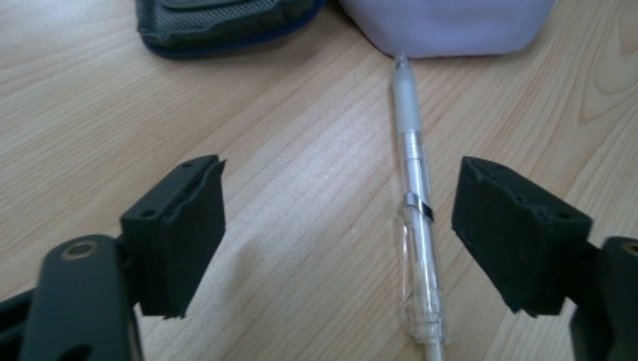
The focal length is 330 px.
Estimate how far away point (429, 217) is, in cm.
13.5
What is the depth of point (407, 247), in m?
0.134
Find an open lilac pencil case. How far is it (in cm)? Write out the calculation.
Location: (452, 26)
Endpoints: (360, 29), (539, 29)
Size in pixels = 539 - 360 = 179 px
Real size ~ 9.7 cm
Distance from the camera = focal length * real size / size in pixels = 330 * 9.7 / 179 = 17.9 cm
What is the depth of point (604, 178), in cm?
15.6
